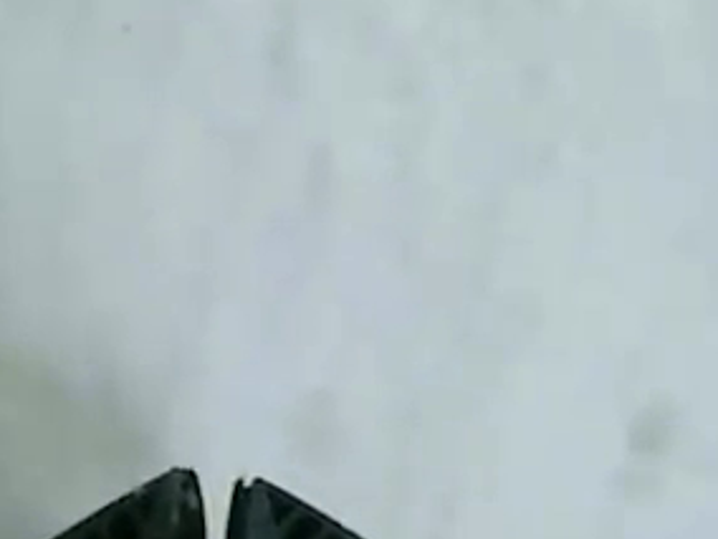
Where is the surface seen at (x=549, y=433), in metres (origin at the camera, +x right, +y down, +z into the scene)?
(0.031, 0.027, 0.190)

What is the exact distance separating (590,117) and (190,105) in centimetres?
6.8

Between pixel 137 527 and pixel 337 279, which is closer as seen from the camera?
pixel 137 527

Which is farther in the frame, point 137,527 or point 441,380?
point 441,380

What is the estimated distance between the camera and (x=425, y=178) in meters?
0.183

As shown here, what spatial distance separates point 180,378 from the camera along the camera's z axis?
0.164m

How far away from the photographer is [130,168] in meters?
0.163

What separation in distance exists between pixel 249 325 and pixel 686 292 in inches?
3.12

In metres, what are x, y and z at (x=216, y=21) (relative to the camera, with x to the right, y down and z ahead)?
(-0.021, -0.036, 0.169)

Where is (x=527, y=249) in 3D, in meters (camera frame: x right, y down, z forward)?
(0.027, -0.003, 0.190)

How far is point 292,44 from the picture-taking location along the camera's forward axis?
17.3 cm

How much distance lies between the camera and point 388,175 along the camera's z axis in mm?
180

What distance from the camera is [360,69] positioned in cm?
17.8

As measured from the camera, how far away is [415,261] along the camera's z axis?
18.2 centimetres

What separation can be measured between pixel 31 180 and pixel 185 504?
0.183ft

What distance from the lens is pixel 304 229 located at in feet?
0.571

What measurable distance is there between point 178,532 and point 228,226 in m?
0.061

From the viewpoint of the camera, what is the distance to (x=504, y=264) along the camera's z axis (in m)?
0.188

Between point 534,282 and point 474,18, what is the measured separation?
4.3cm

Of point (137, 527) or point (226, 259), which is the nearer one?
point (137, 527)

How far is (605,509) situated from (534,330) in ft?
0.107
